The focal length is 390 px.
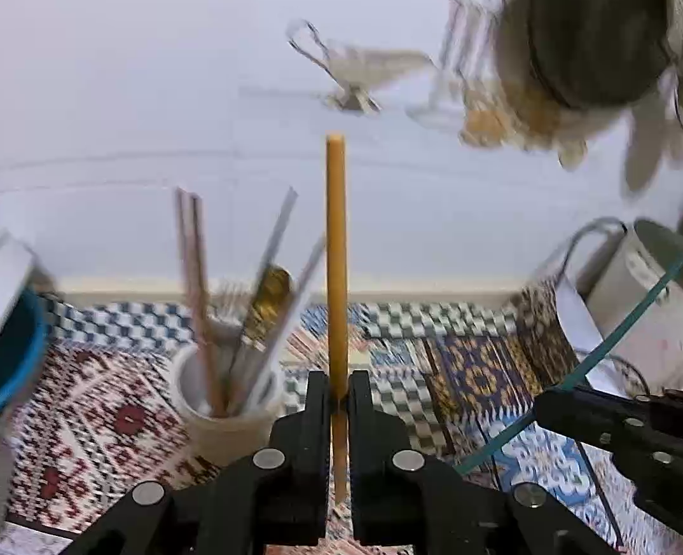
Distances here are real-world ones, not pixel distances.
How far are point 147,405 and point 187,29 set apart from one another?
35.0 cm

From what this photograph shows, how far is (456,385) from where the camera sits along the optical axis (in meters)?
0.43

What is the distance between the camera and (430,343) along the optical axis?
1.572 feet

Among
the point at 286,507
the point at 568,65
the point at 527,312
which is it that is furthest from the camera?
the point at 527,312

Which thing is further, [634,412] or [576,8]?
[576,8]

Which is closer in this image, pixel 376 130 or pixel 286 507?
pixel 286 507

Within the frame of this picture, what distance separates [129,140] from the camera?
1.009 feet

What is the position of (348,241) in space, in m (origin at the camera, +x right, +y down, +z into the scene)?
(0.008, -0.041, 0.437)

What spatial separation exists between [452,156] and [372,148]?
89 millimetres

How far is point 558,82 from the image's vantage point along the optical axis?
0.30m

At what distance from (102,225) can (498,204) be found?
1.477 feet

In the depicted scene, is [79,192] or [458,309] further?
[458,309]

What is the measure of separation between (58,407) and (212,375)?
0.19 m

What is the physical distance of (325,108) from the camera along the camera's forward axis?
0.33 m

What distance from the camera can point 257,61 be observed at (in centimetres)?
29.1

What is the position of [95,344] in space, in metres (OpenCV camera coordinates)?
(-0.284, 0.076, 0.381)

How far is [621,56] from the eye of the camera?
25.5 centimetres

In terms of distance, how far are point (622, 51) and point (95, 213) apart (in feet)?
1.80

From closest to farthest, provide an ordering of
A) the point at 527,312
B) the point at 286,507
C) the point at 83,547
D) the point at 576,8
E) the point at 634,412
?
the point at 83,547, the point at 286,507, the point at 634,412, the point at 576,8, the point at 527,312

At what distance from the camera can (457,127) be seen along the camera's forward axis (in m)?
0.36

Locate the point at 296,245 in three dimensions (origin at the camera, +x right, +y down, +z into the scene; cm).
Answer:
(-4.9, -3.6, 42.6)

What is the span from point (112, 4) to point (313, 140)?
229mm

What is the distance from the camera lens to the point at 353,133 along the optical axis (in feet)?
1.16
